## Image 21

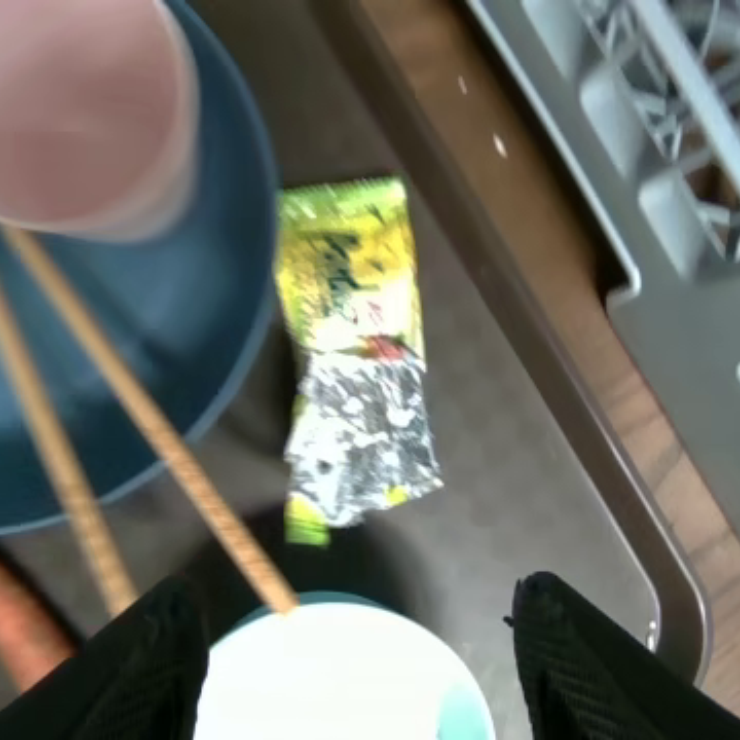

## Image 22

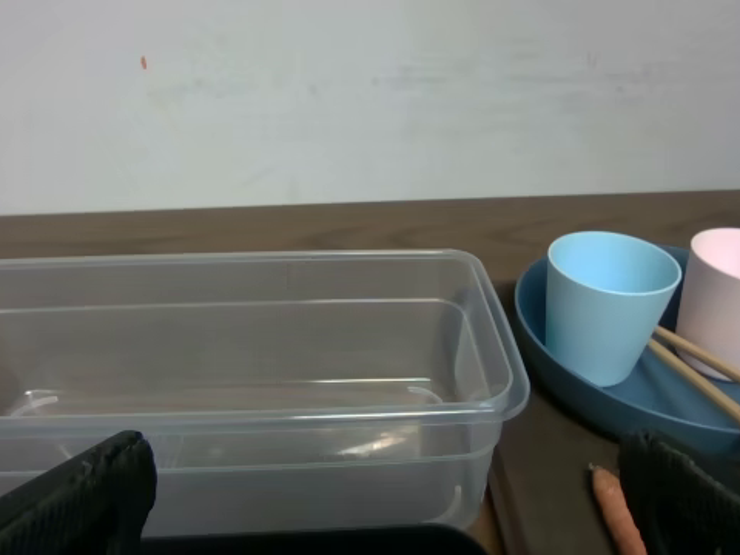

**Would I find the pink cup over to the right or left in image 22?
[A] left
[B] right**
B

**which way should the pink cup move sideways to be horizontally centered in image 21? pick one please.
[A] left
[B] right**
B

